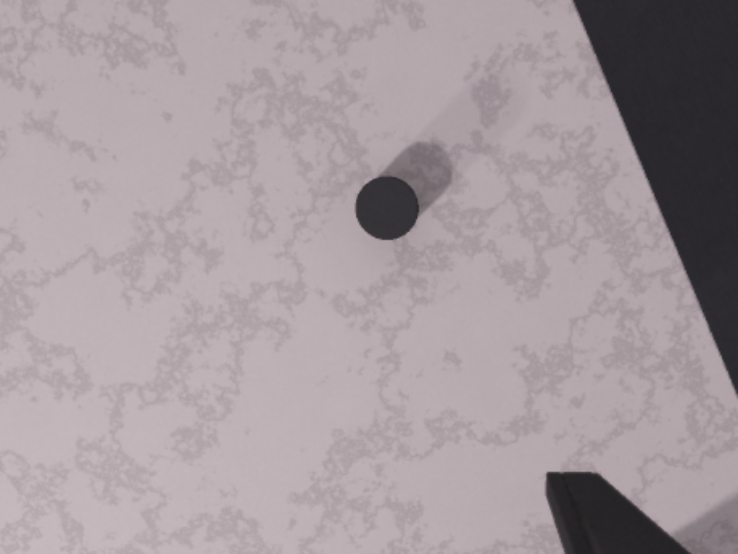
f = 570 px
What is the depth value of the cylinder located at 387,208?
Around 358 millimetres
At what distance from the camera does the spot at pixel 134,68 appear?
Around 401 millimetres
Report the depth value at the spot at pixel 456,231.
Around 402 millimetres
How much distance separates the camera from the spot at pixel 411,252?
Around 407 millimetres
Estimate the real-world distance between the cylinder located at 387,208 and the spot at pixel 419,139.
Around 68 millimetres
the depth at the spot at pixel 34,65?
Around 405 millimetres
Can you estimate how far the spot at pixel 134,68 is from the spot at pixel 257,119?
Around 88 millimetres
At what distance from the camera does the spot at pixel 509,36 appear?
Around 379 millimetres
